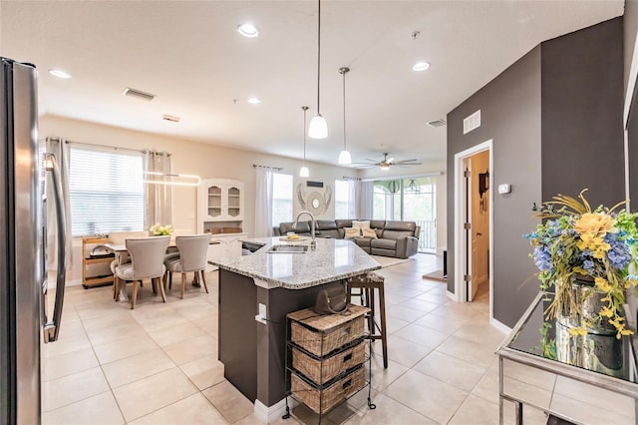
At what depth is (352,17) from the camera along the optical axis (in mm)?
2164

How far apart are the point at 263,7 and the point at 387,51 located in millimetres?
1161

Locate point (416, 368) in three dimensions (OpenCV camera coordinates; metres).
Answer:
(0.80, 1.28, 2.39)

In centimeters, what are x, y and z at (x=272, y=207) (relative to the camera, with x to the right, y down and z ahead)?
(-121, -14, 761)

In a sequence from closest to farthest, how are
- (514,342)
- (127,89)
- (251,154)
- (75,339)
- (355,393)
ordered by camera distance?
(514,342) < (355,393) < (75,339) < (127,89) < (251,154)

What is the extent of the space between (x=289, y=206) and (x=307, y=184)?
38.0 inches

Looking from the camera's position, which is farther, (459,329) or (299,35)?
(459,329)

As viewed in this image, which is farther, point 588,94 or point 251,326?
point 588,94

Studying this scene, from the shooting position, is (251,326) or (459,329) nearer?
(251,326)

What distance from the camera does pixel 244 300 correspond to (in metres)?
2.04

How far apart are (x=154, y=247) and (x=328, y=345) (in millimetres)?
3107

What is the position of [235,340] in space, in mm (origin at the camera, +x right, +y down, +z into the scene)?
(-613, 944, 2143)

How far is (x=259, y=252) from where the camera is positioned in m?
2.70

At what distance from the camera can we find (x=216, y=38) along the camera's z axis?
244 centimetres

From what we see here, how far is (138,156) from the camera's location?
5391 millimetres

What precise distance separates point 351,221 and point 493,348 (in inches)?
256

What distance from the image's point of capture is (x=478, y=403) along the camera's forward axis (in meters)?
1.96

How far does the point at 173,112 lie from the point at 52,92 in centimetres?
135

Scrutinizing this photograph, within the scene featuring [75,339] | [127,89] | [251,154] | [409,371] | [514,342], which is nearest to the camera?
[514,342]

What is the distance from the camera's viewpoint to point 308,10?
210 centimetres

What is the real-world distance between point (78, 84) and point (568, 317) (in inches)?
187

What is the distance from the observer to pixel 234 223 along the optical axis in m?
6.90

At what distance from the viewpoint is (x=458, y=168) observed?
4043 millimetres
